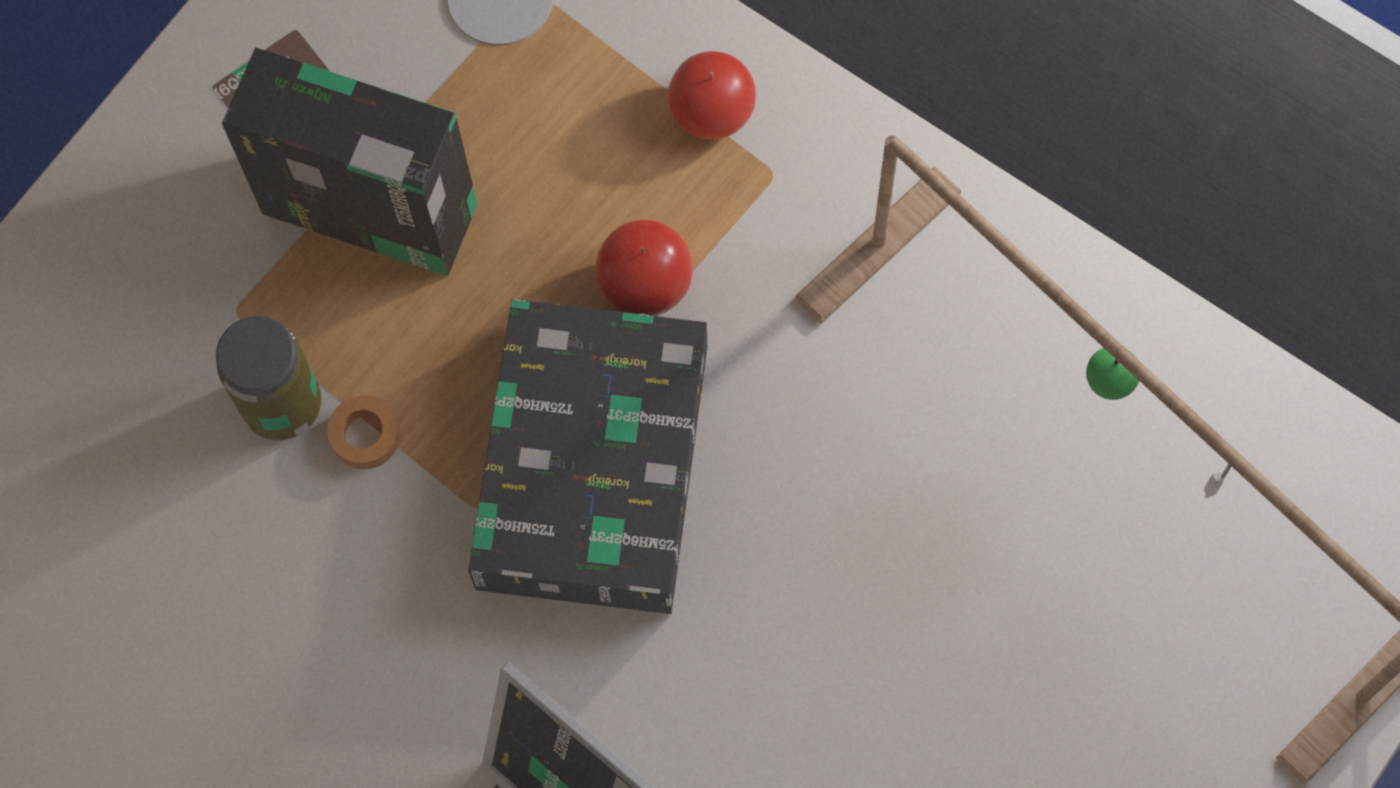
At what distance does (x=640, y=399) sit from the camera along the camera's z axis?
2.12 meters

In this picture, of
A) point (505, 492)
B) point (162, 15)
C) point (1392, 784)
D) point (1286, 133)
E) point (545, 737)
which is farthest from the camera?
point (162, 15)

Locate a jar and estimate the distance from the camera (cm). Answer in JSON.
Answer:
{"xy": [268, 378], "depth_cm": 206.0}

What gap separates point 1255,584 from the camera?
2130 millimetres

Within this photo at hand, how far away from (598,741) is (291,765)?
31.0 centimetres

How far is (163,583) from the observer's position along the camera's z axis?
7.030ft

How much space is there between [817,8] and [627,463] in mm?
736

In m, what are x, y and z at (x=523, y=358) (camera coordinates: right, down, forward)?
(-0.137, -0.028, 2.130)

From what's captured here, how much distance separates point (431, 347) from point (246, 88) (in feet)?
0.87

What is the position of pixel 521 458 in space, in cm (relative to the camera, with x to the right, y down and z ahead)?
(-13.7, 5.0, 210.5)

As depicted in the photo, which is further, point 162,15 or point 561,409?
point 162,15

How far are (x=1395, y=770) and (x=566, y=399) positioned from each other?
1.06 m

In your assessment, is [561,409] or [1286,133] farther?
[1286,133]

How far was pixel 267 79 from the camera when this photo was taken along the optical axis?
6.785 feet

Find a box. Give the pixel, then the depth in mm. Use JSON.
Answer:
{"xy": [352, 160], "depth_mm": 2047}

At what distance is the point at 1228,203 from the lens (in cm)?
246.7

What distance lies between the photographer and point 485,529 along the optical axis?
6.850ft

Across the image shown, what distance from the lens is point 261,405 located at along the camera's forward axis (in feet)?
6.83

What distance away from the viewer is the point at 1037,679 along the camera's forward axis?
6.922ft
